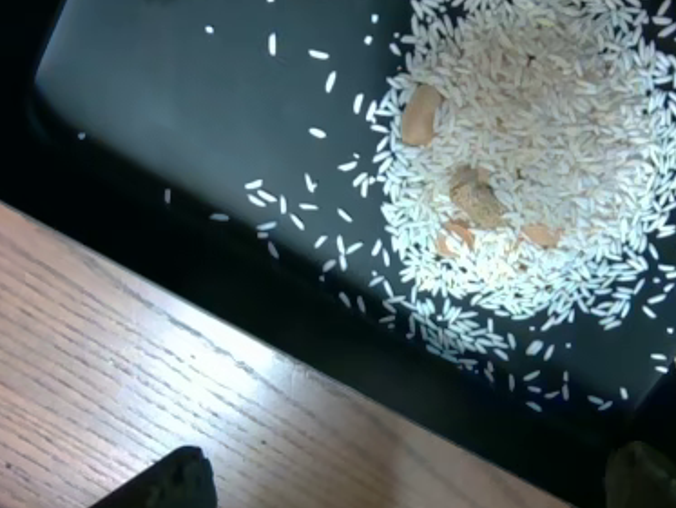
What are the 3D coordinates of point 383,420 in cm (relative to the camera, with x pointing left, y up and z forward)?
(-1.8, -6.6, 23.1)

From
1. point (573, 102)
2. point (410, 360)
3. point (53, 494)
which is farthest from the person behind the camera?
point (53, 494)

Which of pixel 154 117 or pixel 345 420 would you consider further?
pixel 345 420

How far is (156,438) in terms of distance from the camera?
0.790 feet

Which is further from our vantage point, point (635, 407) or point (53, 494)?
point (53, 494)

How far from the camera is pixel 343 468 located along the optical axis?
0.781 feet

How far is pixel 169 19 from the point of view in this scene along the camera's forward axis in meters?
0.20

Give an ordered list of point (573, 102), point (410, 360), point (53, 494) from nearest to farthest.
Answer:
point (573, 102) < point (410, 360) < point (53, 494)

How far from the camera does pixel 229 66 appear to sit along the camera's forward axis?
0.20 m

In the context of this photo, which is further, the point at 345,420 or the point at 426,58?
the point at 345,420

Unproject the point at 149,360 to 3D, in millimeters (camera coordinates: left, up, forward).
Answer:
(71, -40, 232)

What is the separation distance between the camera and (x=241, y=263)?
0.695 ft

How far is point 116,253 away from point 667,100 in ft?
0.60

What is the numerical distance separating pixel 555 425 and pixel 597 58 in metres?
0.14

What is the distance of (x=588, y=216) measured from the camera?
0.20 m

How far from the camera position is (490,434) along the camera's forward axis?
196 millimetres

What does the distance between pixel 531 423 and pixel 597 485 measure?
3.1 centimetres

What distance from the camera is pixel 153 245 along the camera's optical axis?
19.4cm

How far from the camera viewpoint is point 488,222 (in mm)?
201

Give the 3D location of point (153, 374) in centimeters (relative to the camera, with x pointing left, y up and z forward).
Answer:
(7.0, -4.6, 23.3)

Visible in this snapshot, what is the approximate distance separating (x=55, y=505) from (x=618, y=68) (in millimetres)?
274

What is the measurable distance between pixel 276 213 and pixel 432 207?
0.05 meters

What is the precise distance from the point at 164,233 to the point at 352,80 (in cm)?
8.1
